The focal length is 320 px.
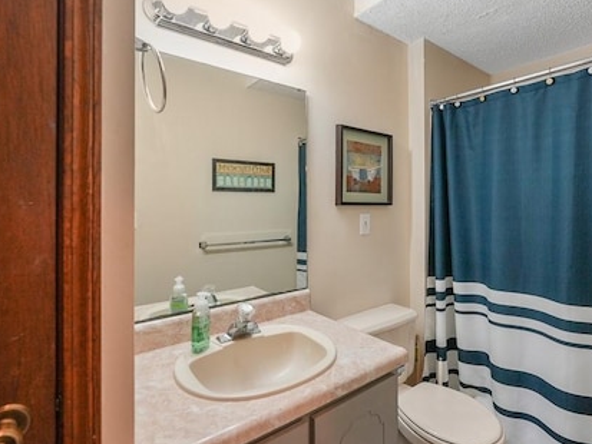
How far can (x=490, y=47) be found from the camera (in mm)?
1810

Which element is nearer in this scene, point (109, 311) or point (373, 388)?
point (109, 311)

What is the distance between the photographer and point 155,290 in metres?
1.10

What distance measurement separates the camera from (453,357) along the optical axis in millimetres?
1834

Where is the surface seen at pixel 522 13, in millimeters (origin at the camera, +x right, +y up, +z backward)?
(1071, 981, -1477)

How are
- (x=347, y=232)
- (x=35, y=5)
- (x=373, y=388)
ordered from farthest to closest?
(x=347, y=232), (x=373, y=388), (x=35, y=5)

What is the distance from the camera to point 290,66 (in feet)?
4.52

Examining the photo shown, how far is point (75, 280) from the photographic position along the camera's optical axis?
464mm

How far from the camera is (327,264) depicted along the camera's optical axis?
1.51 m

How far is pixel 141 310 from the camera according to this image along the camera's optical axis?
107 centimetres

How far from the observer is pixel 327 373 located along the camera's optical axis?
87cm

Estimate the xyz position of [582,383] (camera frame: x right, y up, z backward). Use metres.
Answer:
(1.26, -0.71, -1.35)

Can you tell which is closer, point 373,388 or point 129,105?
point 129,105

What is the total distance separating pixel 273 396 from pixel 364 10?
1.68m

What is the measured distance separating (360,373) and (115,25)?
0.91 meters

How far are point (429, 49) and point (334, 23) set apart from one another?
0.63 m

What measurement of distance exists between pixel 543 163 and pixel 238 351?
5.19ft

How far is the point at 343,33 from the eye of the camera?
155 centimetres

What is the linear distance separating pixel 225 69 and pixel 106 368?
3.51 feet

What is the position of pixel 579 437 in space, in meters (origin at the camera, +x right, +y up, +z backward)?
(1.25, -0.95, -1.35)

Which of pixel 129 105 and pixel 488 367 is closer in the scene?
pixel 129 105

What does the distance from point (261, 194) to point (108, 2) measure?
2.86 ft

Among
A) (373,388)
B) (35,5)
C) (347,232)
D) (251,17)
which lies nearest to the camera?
(35,5)
